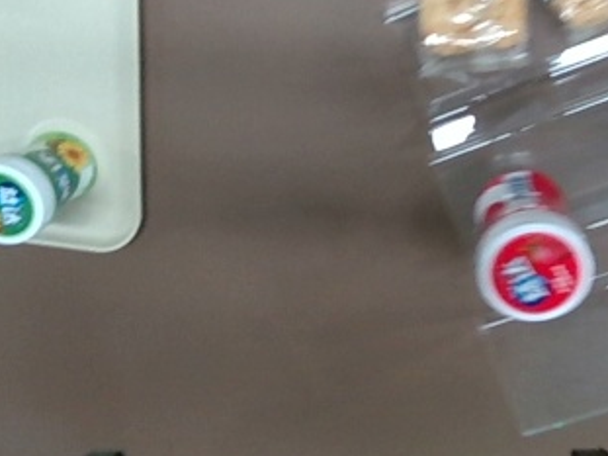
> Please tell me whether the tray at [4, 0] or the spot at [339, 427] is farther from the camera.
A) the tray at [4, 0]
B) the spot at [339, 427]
B
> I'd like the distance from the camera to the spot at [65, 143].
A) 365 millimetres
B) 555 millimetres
B
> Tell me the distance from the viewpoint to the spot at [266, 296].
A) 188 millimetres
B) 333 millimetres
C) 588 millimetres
C
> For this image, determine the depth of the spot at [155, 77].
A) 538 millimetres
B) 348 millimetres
A
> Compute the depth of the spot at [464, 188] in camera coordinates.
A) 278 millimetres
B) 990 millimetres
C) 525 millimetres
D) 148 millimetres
C
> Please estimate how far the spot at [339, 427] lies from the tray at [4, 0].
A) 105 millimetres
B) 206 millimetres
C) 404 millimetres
C
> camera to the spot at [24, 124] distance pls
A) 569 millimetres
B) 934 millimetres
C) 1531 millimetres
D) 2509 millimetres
A
